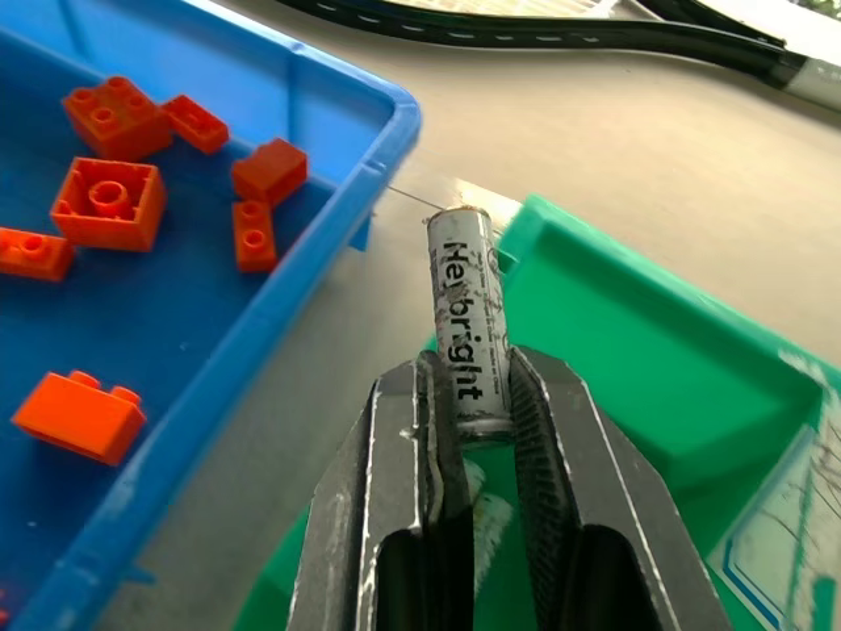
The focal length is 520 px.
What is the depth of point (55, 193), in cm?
21.1
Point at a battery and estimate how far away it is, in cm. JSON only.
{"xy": [463, 320], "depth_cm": 9.7}
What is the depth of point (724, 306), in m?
0.149
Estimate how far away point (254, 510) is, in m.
0.166
